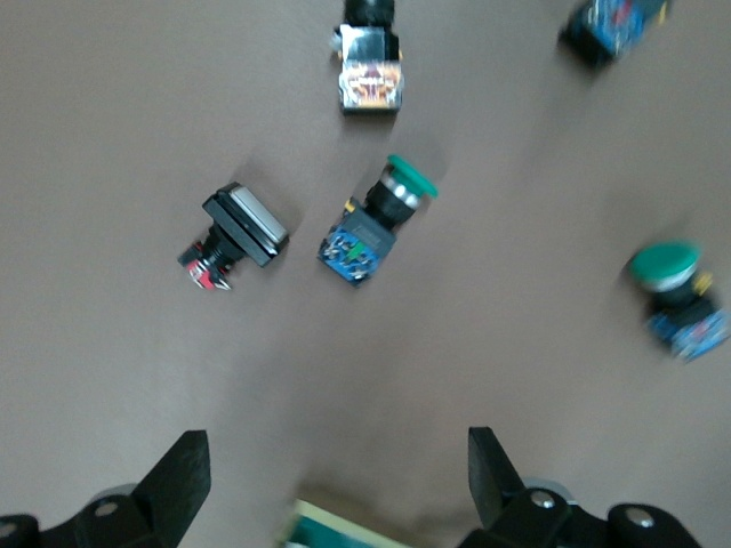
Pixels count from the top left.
Prompt: Tell me how far into the scene the surface at 139,86 sits, measured from the camera. (Unit: centimetres)
Response: About 26.2 centimeters.

Prompt: I'd like the distance from the camera to the surface at 529,97. (Unit: centimetres)
Response: About 28.0 centimeters.

Prompt: What is the depth value of the surface at 350,61, in centimetres?
Response: About 24.2 centimeters.

Prompt: For this image, determine the depth of the surface at 540,438. (Unit: centimetres)
Response: About 34.3 centimeters.

